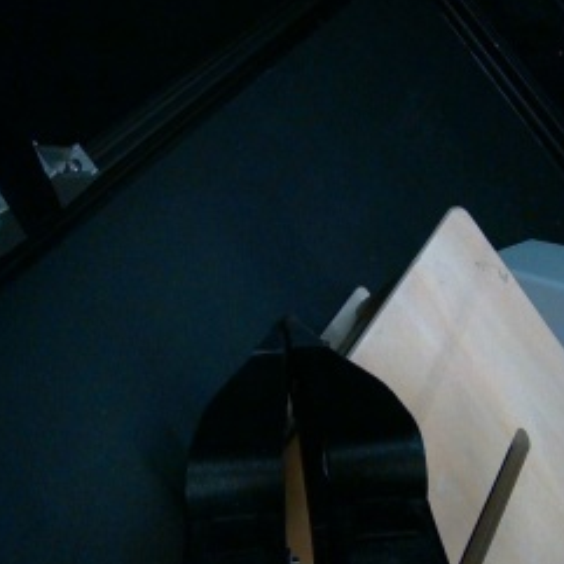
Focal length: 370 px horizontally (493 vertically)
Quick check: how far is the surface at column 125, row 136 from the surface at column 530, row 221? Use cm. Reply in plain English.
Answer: Taking depth into account, the surface at column 125, row 136 and the surface at column 530, row 221 are 36.0 centimetres apart.
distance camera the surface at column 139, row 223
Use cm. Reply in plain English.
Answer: The surface at column 139, row 223 lies at roughly 24.1 centimetres from the camera.
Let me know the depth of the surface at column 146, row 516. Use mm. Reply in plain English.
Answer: The camera is separated from the surface at column 146, row 516 by 205 millimetres.
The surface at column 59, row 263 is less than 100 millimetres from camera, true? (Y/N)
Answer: N.
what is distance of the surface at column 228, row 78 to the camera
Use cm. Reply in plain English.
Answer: The surface at column 228, row 78 lies at roughly 28.2 centimetres from the camera.
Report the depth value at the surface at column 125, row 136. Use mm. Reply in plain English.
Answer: The surface at column 125, row 136 appears at a camera distance of 238 millimetres.
